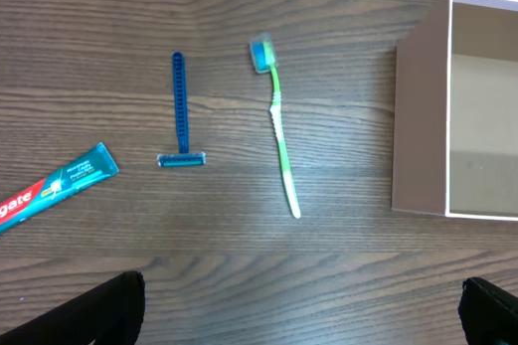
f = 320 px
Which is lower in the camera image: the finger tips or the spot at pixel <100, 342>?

the spot at pixel <100, 342>

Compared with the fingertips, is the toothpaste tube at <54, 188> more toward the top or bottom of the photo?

top

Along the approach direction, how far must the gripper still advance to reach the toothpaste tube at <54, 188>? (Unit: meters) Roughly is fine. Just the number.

0.18

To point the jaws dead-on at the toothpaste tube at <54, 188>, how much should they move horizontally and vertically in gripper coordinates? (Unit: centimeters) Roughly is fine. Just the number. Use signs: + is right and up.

[-23, -7]

